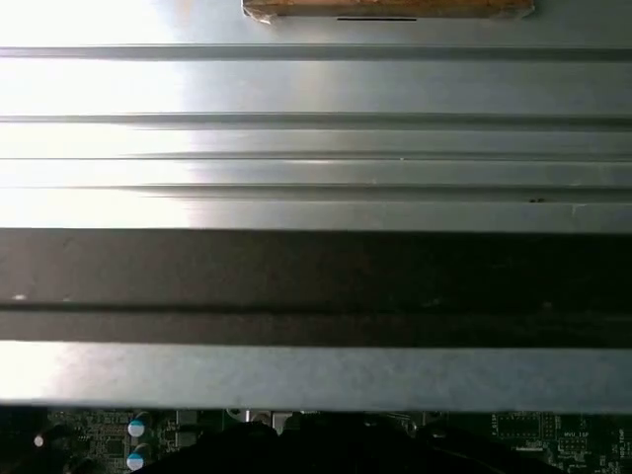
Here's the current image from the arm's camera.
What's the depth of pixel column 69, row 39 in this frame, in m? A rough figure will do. roughly 0.22 m
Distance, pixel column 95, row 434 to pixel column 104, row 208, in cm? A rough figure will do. roughly 12 cm
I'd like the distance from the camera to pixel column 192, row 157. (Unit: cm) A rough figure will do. roughly 22 cm
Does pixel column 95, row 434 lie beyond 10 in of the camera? no
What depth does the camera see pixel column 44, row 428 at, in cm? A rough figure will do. roughly 18 cm
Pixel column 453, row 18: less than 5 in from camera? no
